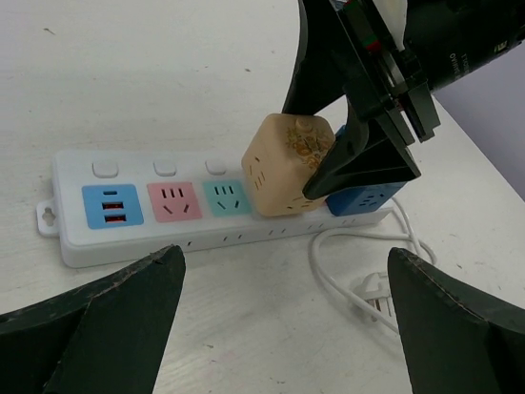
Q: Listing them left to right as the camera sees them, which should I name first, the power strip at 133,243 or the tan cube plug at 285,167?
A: the power strip
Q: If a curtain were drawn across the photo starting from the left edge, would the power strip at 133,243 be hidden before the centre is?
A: yes
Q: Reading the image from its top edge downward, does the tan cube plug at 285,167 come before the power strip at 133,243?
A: yes
